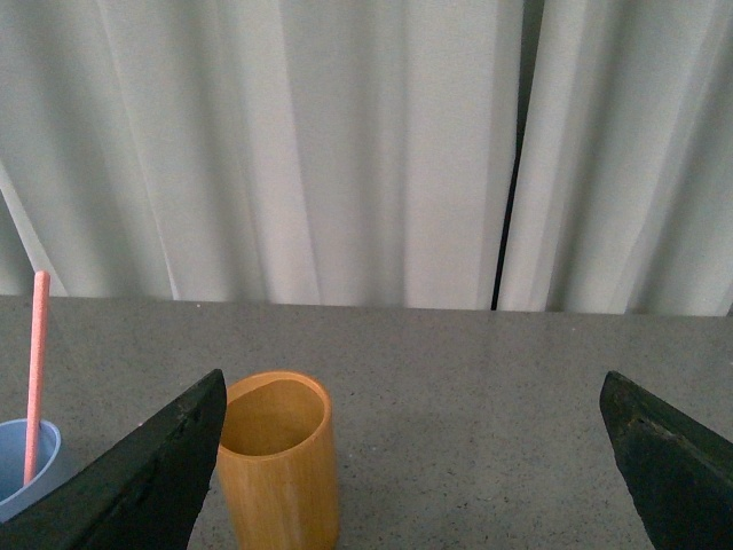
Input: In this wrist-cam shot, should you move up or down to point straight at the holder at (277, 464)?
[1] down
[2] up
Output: 1
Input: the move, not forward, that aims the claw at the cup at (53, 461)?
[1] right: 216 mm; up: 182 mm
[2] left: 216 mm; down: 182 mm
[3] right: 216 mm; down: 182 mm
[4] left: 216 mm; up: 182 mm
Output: 2
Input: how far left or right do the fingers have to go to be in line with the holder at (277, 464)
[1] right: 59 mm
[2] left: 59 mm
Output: 2
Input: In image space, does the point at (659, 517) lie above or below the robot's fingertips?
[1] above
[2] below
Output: 2
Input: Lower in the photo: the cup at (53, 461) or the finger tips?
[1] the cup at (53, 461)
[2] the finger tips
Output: 1
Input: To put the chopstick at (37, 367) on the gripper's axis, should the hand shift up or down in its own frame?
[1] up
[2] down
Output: 2
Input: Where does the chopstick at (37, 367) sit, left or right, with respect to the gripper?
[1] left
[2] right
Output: 1
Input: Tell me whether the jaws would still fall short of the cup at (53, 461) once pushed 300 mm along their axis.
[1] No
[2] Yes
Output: 1
